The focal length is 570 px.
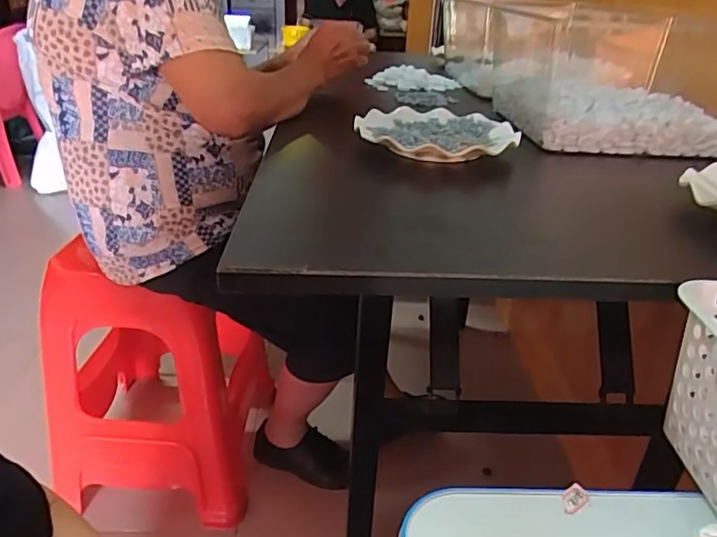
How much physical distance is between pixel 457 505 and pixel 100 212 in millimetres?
645

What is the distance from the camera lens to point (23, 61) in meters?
2.188

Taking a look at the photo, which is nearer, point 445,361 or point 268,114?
point 445,361

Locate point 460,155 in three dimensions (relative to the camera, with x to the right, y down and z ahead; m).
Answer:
(0.107, -0.119, 0.593)

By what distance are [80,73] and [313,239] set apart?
14.46 inches

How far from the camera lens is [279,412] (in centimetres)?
108.5

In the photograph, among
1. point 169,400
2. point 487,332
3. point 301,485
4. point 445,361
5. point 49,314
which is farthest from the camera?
point 487,332

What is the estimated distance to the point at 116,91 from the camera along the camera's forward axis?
28.64 inches

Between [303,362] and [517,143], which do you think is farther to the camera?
[303,362]

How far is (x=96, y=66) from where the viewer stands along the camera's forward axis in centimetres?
69.9

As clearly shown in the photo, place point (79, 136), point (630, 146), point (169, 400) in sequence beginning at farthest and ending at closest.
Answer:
point (169, 400) > point (79, 136) > point (630, 146)

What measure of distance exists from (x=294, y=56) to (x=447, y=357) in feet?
1.663

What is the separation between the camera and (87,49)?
2.270ft

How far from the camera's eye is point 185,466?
3.294 ft

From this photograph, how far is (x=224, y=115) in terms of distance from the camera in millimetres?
689

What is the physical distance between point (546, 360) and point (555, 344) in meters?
0.052

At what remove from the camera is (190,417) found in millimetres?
978

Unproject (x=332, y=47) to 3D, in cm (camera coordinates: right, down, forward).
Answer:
(-3.8, -32.0, 82.2)

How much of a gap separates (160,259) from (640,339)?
61.7cm

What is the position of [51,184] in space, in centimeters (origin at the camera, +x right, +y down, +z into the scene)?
(-131.4, -36.2, 243.2)

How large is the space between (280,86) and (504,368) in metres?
1.228

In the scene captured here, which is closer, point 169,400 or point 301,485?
point 301,485

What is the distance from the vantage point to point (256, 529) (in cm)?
106.7
